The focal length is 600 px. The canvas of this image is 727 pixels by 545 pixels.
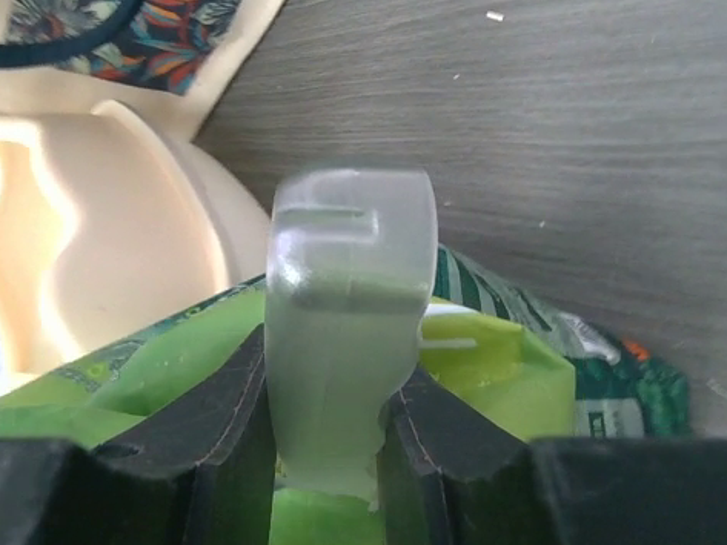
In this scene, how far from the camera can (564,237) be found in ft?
0.854

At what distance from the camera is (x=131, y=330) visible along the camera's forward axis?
0.281m

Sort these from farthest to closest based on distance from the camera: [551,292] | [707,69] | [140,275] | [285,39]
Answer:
1. [285,39]
2. [140,275]
3. [551,292]
4. [707,69]

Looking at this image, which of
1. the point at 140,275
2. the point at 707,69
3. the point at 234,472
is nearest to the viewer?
the point at 234,472

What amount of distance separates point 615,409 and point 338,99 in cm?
24.6

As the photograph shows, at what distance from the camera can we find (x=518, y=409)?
0.502 ft

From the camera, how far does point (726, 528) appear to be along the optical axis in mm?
32

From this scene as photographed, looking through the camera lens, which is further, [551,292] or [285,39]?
[285,39]

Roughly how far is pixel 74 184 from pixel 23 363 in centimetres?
23.6

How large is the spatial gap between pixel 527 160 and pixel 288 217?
0.713 feet

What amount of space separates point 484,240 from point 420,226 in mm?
217

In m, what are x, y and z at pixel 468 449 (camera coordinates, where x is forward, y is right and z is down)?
(0.075, 0.013, 0.022)

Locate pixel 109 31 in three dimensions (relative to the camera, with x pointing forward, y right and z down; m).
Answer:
(0.351, -0.152, -0.145)

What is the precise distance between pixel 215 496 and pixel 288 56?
387 millimetres

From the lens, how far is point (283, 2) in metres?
0.411

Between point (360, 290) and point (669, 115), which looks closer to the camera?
point (360, 290)

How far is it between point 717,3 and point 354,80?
0.194 metres

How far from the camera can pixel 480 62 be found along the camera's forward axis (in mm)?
295

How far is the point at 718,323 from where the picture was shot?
217 mm

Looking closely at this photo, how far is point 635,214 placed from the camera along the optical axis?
23.9cm

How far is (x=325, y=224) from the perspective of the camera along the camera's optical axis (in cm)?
7.7

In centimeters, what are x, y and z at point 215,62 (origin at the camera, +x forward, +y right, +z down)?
(45.6, -11.3, -16.2)
